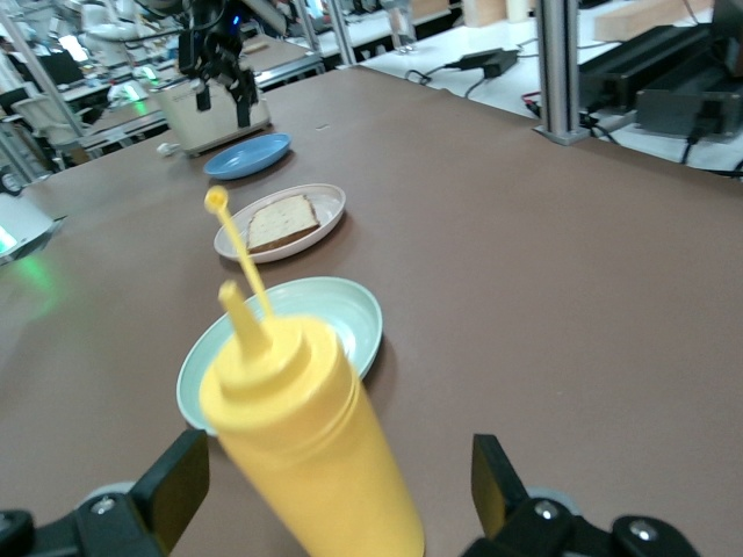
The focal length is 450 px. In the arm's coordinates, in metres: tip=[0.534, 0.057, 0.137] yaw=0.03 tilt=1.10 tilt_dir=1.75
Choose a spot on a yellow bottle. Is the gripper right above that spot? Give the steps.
Yellow bottle: pixel (308, 454)
Spot straight below the gripper: (344, 443)
Offset right in the image ≈ -0.012 m
Offset up in the image ≈ -0.005 m
Image right, in the arm's axes = (cos(yaw), sin(yaw)) = (cos(0.03), sin(0.03)) = (1.000, 0.030)
Image up, in the arm's axes = (-sin(yaw), cos(yaw)) = (-0.030, 1.000)
Move = offset right · image right + offset up · image up = -0.012 · (1.000, 0.030) + (-0.005) · (-0.030, 1.000) = (-0.012, -0.005) m
Target = tip + move = (0.534, 0.057) + (-0.012, -0.005) = (0.522, 0.052) m
Length of the move = √((-0.012)² + (-0.005)²) = 0.013 m
Lined up (within 0.02 m)? 0.013 < 0.02, so yes
